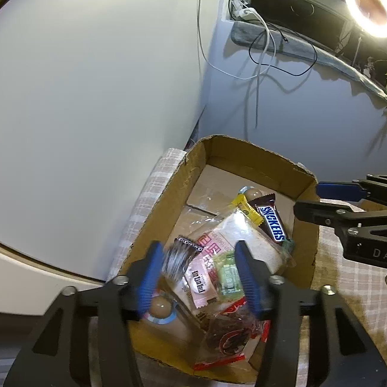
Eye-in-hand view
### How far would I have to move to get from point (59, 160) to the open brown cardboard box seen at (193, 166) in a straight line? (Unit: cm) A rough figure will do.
about 17cm

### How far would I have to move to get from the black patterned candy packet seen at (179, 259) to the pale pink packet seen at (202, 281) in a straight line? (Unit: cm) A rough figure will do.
about 3cm

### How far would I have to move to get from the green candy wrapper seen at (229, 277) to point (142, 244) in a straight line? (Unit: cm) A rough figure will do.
about 9cm

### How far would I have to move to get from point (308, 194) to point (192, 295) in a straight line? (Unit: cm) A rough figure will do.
about 19cm

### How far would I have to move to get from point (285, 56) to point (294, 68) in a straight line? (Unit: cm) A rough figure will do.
about 5cm

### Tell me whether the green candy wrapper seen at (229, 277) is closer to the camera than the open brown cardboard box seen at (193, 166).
yes

